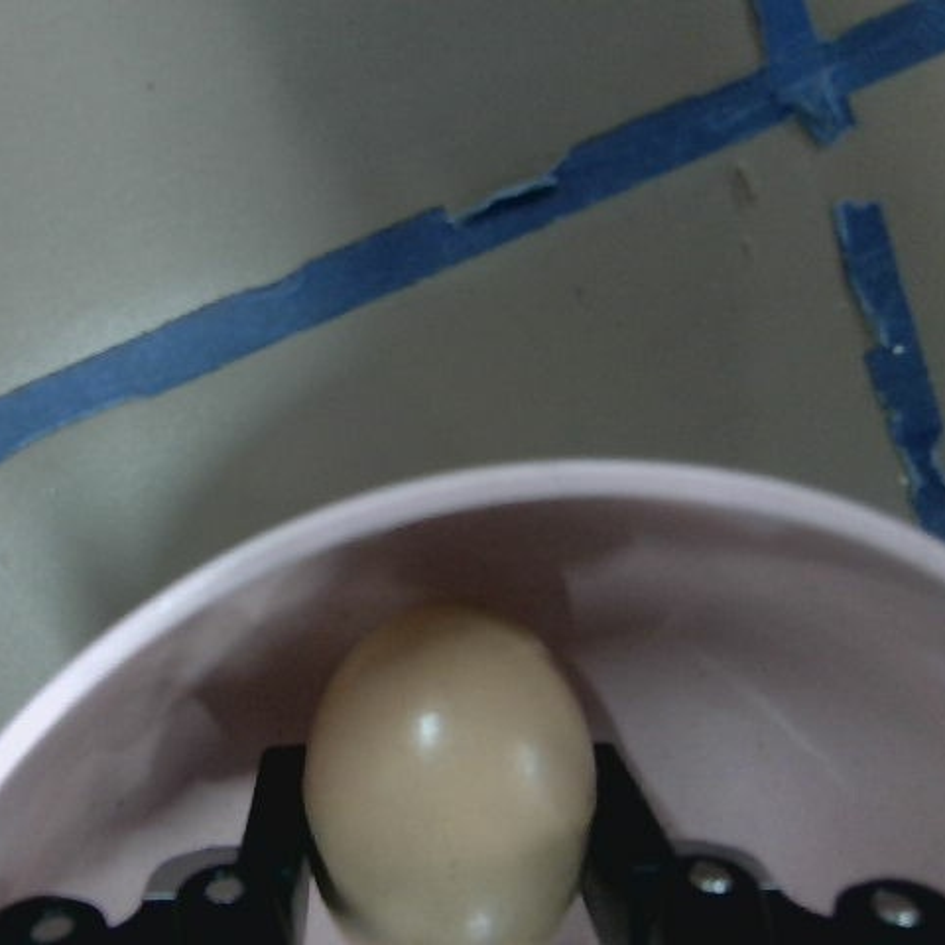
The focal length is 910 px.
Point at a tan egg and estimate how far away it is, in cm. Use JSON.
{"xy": [449, 756], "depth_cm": 12.6}
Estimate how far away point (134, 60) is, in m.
0.142
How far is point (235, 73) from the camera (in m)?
0.143
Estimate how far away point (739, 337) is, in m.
0.156
